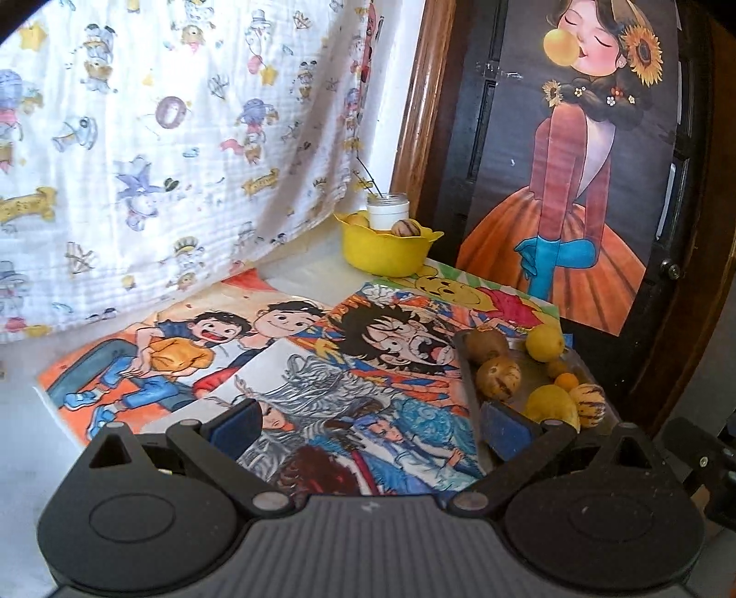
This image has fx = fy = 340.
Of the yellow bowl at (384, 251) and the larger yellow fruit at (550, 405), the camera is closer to the larger yellow fruit.
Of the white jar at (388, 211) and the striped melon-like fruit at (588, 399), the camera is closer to the striped melon-like fruit.
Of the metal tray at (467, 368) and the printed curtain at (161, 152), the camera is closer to the printed curtain.
